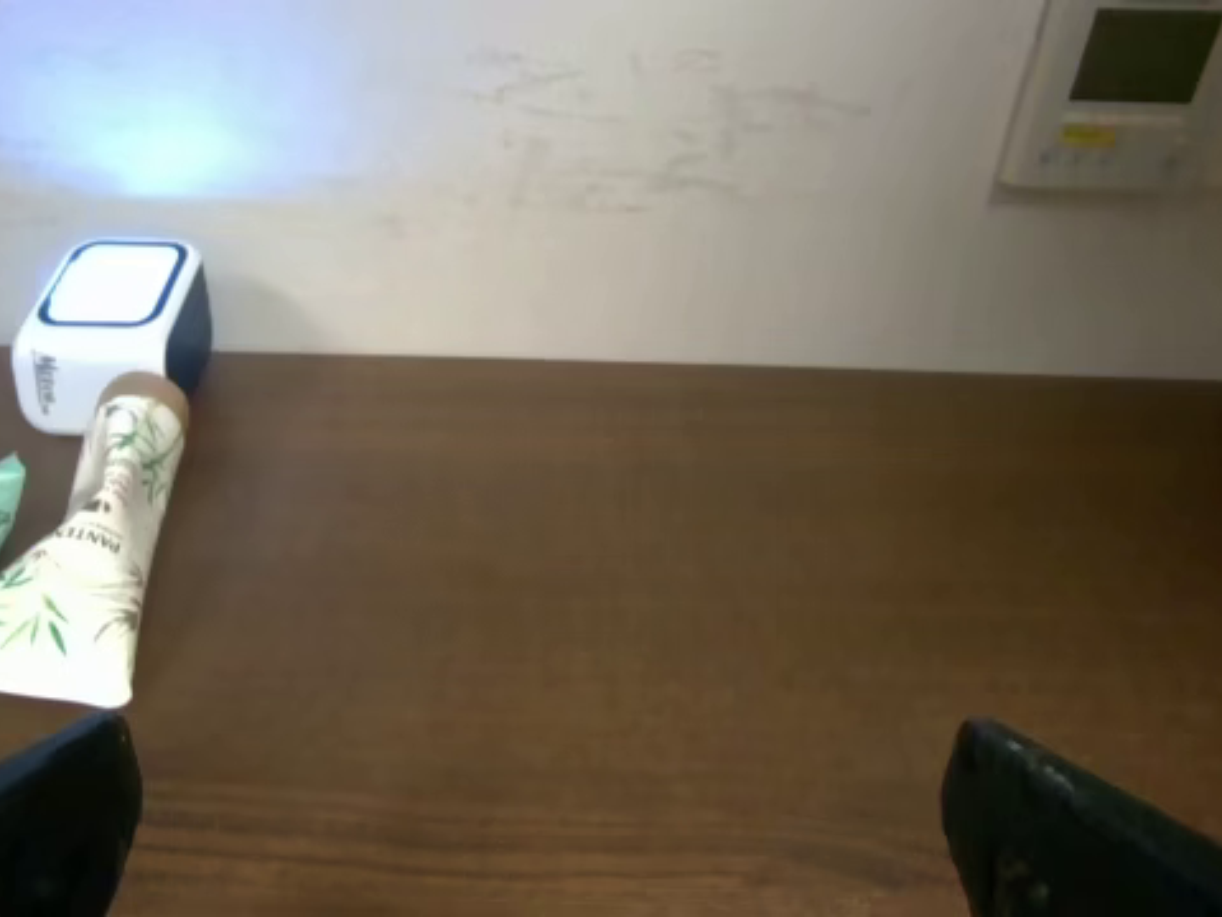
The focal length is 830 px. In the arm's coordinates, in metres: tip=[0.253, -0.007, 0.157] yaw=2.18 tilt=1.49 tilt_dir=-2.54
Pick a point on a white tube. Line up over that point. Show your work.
White tube: pixel (39, 640)
Going straight down, the gripper lands: below the image
Offset right in the image ≈ -0.185 m
Offset up in the image ≈ 0.170 m
Image right, in the arm's axes = (cos(yaw), sin(yaw)) = (cos(2.18), sin(2.18)) = (-0.572, 0.820)
Image up, in the arm's axes = (-sin(yaw), cos(yaw)) = (-0.820, -0.572)
Move = offset right × image right + offset up × image up = -0.185 × (-0.572, 0.820) + 0.170 × (-0.820, -0.572) = (-0.034, -0.249) m
Target = tip + move = (0.253, -0.007) + (-0.034, -0.249) = (0.219, -0.256) m
Distance to move = √((-0.034)² + (-0.249)²) = 0.251 m
Already lined up (within 0.02 m)? 0.251 ≥ 0.02, so no
